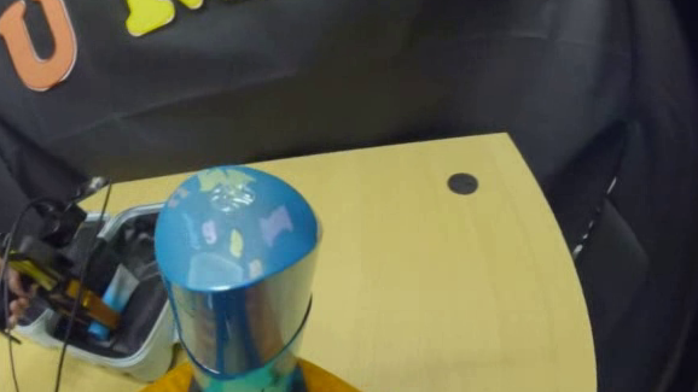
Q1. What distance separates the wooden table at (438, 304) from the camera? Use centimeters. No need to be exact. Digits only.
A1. 42

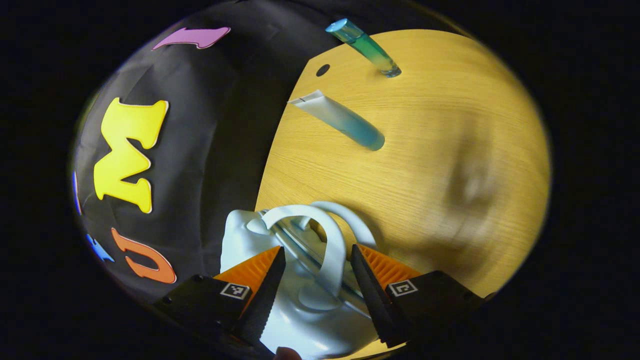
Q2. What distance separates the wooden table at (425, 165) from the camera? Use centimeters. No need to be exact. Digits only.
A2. 16

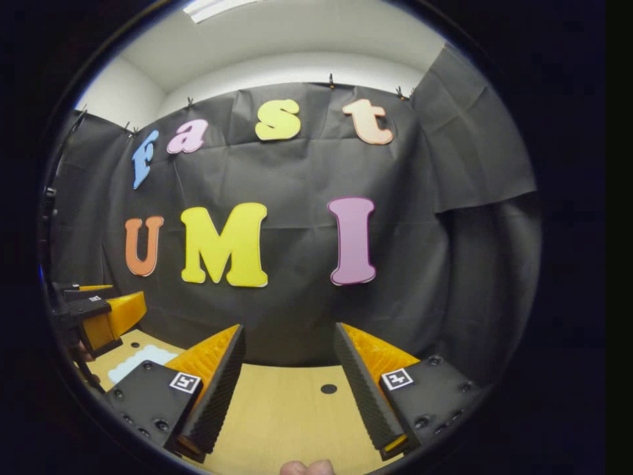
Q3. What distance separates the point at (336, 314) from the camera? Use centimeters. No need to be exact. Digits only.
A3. 64

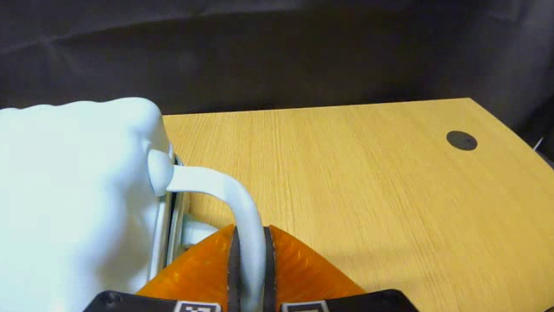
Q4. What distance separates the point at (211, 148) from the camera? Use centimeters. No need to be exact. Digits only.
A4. 37

